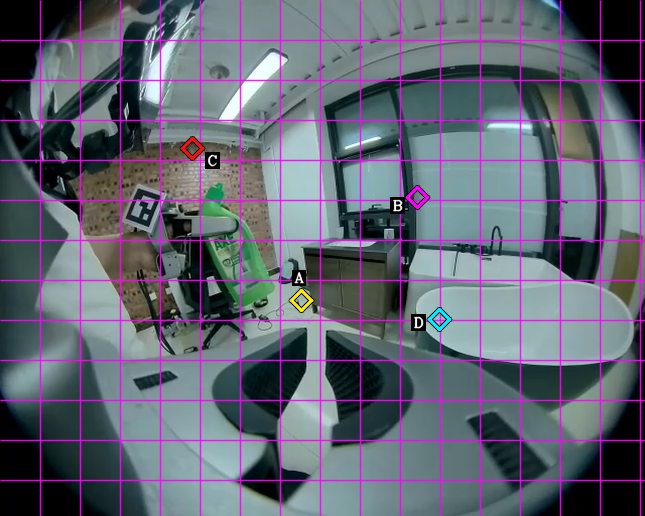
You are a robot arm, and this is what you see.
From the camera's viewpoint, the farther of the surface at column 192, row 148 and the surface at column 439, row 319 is the surface at column 192, row 148.
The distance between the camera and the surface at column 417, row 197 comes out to 1.44m.
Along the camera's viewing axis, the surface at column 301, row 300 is 1.85m out.
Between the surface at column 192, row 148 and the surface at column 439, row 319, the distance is 3.29m.
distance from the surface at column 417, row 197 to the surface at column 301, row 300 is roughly 1.81m
